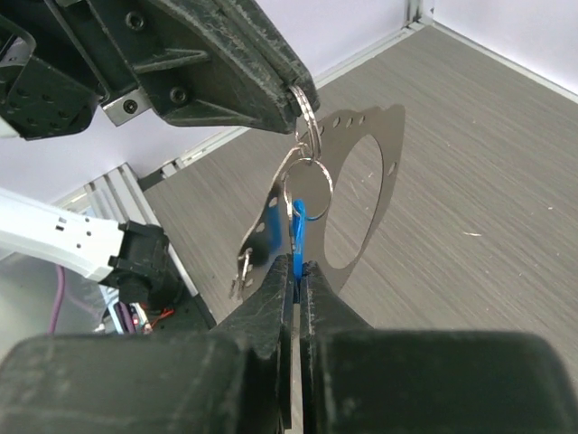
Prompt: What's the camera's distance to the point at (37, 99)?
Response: 249 mm.

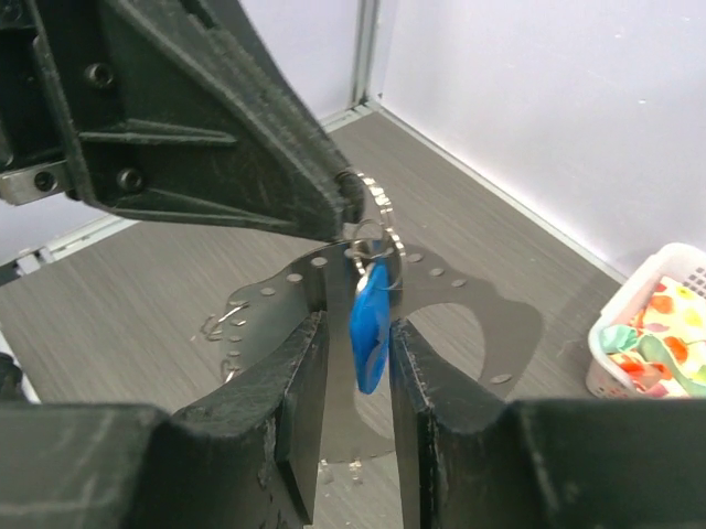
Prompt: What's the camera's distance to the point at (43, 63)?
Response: 129 mm.

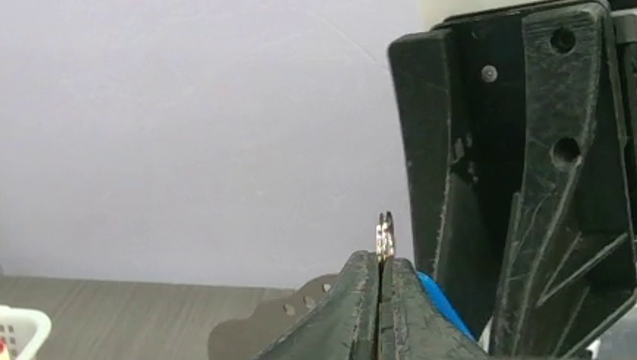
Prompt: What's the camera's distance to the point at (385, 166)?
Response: 832 mm.

